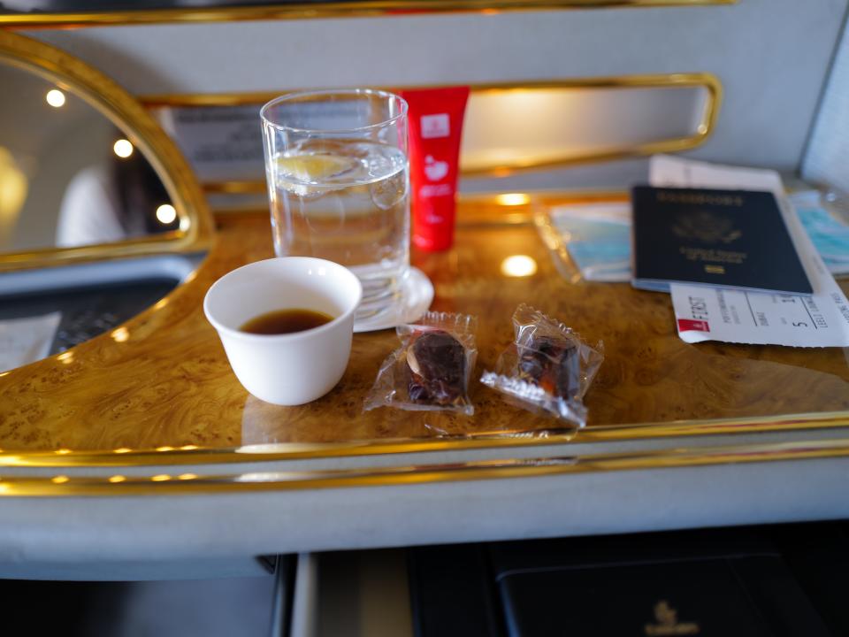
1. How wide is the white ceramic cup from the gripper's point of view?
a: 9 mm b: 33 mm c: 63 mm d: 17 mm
c: 63 mm
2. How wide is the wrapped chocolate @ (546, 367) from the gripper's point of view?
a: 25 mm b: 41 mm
b: 41 mm
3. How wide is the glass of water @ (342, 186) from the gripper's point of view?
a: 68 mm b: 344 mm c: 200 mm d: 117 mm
a: 68 mm
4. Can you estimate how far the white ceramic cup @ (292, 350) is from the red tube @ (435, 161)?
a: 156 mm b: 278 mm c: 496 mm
a: 156 mm
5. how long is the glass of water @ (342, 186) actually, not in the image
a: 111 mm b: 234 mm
a: 111 mm
